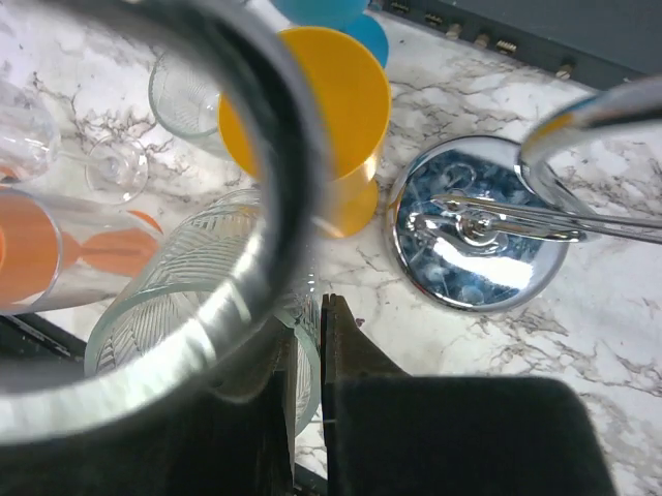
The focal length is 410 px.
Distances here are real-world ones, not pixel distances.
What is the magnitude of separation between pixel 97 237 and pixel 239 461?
0.581 ft

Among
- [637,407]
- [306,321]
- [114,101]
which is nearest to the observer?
[306,321]

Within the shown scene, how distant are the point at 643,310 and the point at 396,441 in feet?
1.250

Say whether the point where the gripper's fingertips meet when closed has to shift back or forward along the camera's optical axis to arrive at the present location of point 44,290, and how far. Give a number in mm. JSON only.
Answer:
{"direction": "forward", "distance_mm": 19}

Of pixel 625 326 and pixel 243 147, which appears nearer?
pixel 243 147

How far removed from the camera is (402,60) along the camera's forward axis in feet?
1.159

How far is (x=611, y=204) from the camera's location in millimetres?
326

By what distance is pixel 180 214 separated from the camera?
38.3 centimetres

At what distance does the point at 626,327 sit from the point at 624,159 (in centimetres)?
13.6

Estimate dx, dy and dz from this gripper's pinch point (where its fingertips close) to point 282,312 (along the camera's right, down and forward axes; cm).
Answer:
(-1.0, -0.1, -2.6)

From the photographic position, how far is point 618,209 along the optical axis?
32.5cm

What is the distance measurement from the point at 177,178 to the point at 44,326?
206mm

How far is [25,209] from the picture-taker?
166 mm

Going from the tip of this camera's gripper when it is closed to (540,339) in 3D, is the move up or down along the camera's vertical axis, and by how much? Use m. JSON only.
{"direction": "down", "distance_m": 0.054}

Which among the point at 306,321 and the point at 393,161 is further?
the point at 393,161

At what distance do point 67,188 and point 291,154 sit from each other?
329mm

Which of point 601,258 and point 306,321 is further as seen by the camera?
point 601,258

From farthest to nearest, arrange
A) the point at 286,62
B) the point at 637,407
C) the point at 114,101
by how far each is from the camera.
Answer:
the point at 114,101
the point at 637,407
the point at 286,62

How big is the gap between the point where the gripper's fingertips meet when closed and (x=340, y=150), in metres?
0.079

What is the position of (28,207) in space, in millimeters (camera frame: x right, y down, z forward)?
(-128, -18, 167)

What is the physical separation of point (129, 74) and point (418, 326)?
0.364 meters

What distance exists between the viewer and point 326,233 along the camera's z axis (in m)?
0.357

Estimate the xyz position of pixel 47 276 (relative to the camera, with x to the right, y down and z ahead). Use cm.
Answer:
(-11.9, 1.1, 16.6)

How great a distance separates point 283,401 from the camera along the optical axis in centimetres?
8.1

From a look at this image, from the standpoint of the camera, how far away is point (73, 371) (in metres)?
0.400

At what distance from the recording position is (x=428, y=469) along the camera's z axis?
29 millimetres

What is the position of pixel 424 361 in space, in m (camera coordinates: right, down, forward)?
(0.077, 0.095, 0.347)
